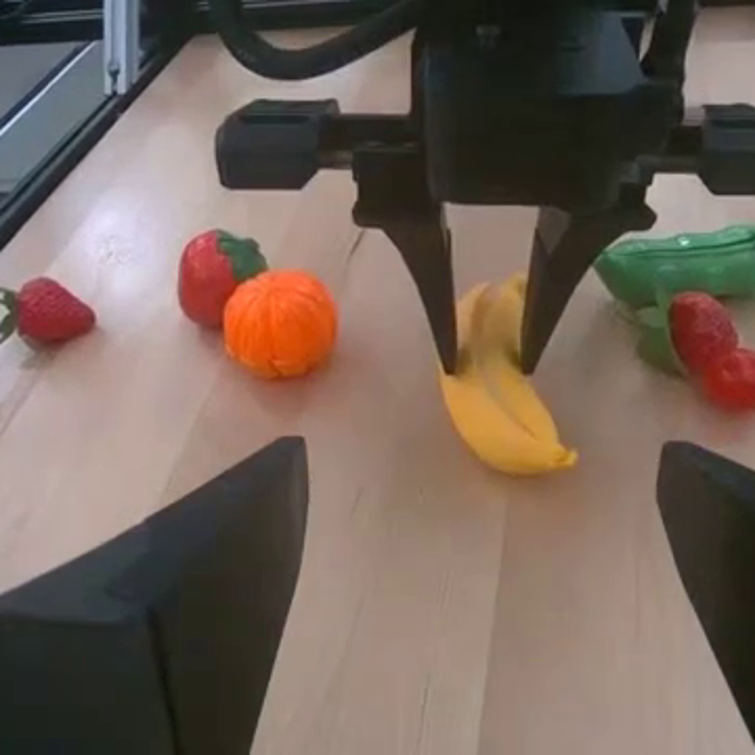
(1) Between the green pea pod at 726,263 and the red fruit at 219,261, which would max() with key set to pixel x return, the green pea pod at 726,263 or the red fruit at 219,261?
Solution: the green pea pod
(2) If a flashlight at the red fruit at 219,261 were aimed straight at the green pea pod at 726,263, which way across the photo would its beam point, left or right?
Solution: right
